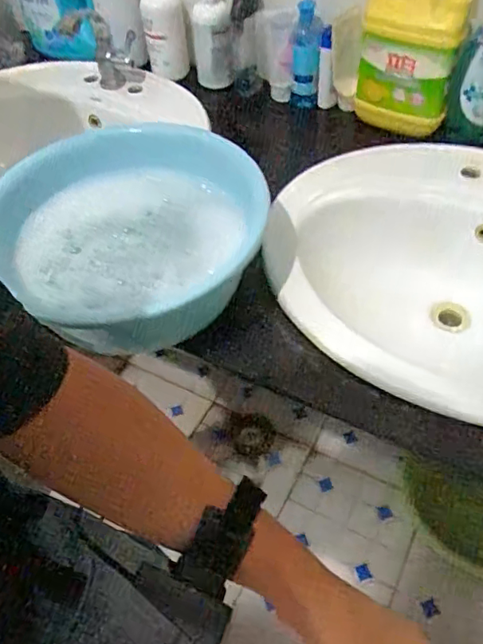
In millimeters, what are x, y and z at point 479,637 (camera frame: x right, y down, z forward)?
(481, 637, 1094)

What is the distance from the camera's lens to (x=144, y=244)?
673 mm

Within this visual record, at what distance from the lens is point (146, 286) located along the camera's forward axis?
2.024ft

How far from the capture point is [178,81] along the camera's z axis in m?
0.992

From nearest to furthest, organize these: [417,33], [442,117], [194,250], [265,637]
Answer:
[194,250]
[417,33]
[442,117]
[265,637]

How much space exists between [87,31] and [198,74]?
0.228 m

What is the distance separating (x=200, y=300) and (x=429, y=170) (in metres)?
0.407

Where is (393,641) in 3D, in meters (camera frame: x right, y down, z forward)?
(0.099, 0.208, 0.352)

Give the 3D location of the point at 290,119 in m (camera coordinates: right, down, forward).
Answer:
(0.088, -0.366, 0.976)

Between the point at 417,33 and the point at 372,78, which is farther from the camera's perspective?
the point at 372,78

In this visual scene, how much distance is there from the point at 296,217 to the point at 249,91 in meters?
0.343

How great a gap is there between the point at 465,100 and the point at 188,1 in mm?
505

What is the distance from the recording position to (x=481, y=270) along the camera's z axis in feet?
2.551

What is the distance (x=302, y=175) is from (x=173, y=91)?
14.05 inches

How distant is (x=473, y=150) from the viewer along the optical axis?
0.793m

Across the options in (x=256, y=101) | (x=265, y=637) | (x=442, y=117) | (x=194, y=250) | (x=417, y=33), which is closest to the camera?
(x=194, y=250)

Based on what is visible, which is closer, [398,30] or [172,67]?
[398,30]

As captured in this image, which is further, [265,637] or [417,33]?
[265,637]

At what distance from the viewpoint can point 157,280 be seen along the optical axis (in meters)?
0.620

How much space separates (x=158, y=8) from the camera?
950 mm

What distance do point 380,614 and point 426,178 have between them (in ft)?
1.966

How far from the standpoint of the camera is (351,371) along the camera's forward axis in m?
0.613

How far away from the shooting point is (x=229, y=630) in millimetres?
1114
